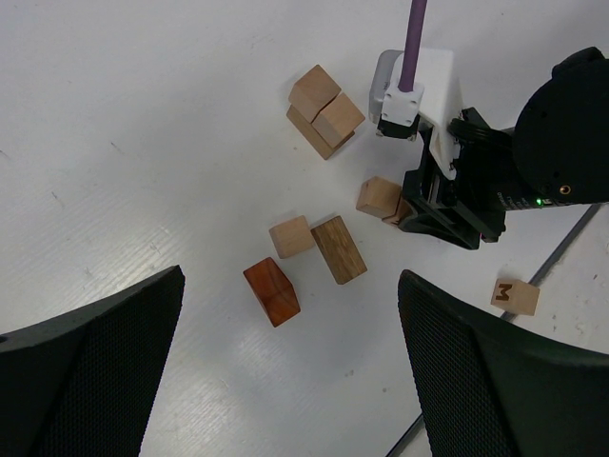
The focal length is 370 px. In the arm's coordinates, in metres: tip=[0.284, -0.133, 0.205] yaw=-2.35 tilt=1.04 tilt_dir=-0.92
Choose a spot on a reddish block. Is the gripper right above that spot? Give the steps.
Reddish block: at (271, 292)
Where the gripper would land: (249, 278)
Offset right in the picture ≈ 0.018 m
Offset up in the picture ≈ -0.011 m
Picture right, in the arm's axes = (cos(yaw), sin(yaw)) = (cos(-2.35), sin(-2.35)) = (-0.703, -0.711)
Picture up, in the arm's axes = (-sin(yaw), cos(yaw)) = (0.711, -0.703)
Move = offset right * picture right + offset up * picture up = 0.018 * (-0.703, -0.711) + (-0.011) * (0.711, -0.703) = (-0.020, -0.005) m
Goal = tip + move = (0.284, -0.133) + (-0.020, -0.005) = (0.264, -0.138) m
Distance to move = sqrt((-0.020)^2 + (-0.005)^2) = 0.021 m
Lined up (within 0.02 m)? 0.021 >= 0.02, so no
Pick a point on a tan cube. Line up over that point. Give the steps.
Tan cube: at (292, 237)
Where the gripper would land: (249, 278)
Offset right in the picture ≈ 0.034 m
Offset up in the picture ≈ 0.037 m
Picture right, in the arm's axes = (cos(yaw), sin(yaw)) = (cos(-2.35), sin(-2.35)) = (-0.703, -0.711)
Picture up, in the arm's axes = (-sin(yaw), cos(yaw)) = (0.711, -0.703)
Move = offset right * picture right + offset up * picture up = 0.034 * (-0.703, -0.711) + 0.037 * (0.711, -0.703) = (0.002, -0.050) m
Goal = tip + move = (0.284, -0.133) + (0.002, -0.050) = (0.286, -0.183) m
Distance to move = sqrt(0.002^2 + (-0.050)^2) = 0.050 m
Lined up before the move (within 0.02 m)? 0.050 >= 0.02, so no
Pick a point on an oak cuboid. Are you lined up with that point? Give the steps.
Oak cuboid: at (340, 249)
Where the gripper would land: (249, 278)
Offset right in the picture ≈ 0.083 m
Offset up in the picture ≈ 0.028 m
Picture right, in the arm's axes = (cos(yaw), sin(yaw)) = (cos(-2.35), sin(-2.35)) = (-0.703, -0.711)
Picture up, in the arm's axes = (-sin(yaw), cos(yaw)) = (0.711, -0.703)
Move = offset right * picture right + offset up * picture up = 0.083 * (-0.703, -0.711) + 0.028 * (0.711, -0.703) = (-0.038, -0.079) m
Goal = tip + move = (0.284, -0.133) + (-0.038, -0.079) = (0.246, -0.212) m
Distance to move = sqrt((-0.038)^2 + (-0.079)^2) = 0.088 m
Lined up (within 0.02 m)? 0.088 >= 0.02, so no
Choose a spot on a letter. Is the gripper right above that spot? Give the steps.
Letter: at (514, 296)
Where the gripper would land: (249, 278)
Offset right in the picture ≈ 0.269 m
Offset up in the picture ≈ -0.015 m
Picture right, in the arm's axes = (cos(yaw), sin(yaw)) = (cos(-2.35), sin(-2.35)) = (-0.703, -0.711)
Picture up, in the arm's axes = (-sin(yaw), cos(yaw)) = (0.711, -0.703)
Move = offset right * picture right + offset up * picture up = 0.269 * (-0.703, -0.711) + (-0.015) * (0.711, -0.703) = (-0.200, -0.181) m
Goal = tip + move = (0.284, -0.133) + (-0.200, -0.181) = (0.084, -0.314) m
Distance to move = sqrt((-0.200)^2 + (-0.181)^2) = 0.270 m
Lined up (within 0.02 m)? 0.270 >= 0.02, so no
